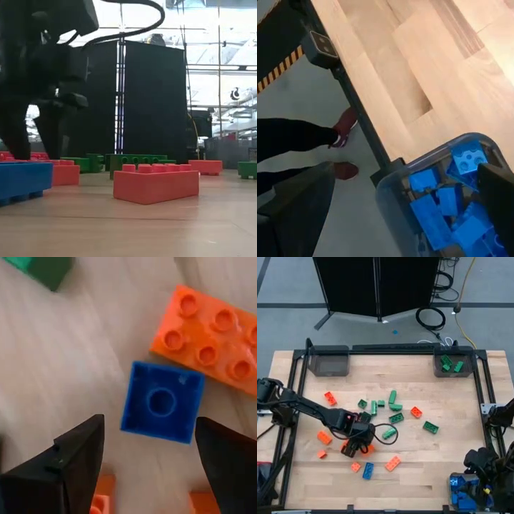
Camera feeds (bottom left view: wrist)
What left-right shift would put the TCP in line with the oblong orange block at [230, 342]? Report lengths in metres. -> Right by 0.034 metres
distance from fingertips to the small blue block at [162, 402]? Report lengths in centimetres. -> About 1.3 centimetres
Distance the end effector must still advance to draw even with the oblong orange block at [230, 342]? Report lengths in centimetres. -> About 0.7 centimetres
